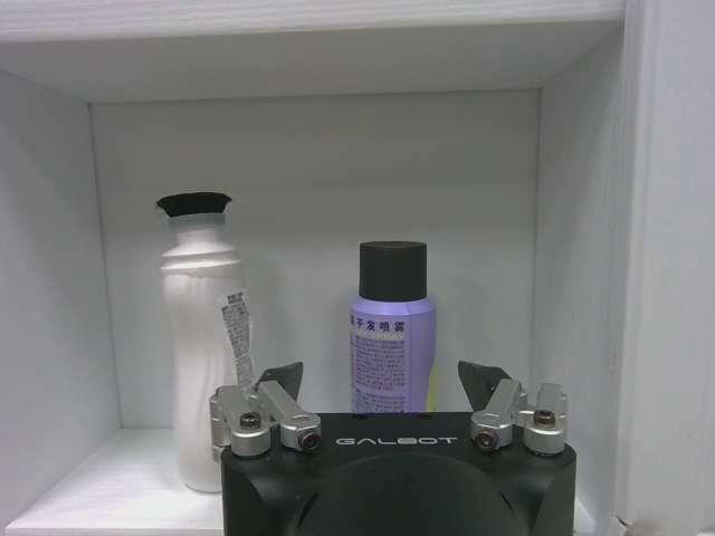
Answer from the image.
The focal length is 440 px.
Determine whether pixel (x=558, y=280) is positioned at a distance of less than 100 mm from the camera.
1) Yes
2) No
2)
From where the camera is, is pixel (x=34, y=265) the more distant one compared to pixel (x=160, y=22)?
1) No
2) Yes
2)
depth check: pixel (x=482, y=280) beyond pixel (x=129, y=496)?
1) Yes
2) No
1)
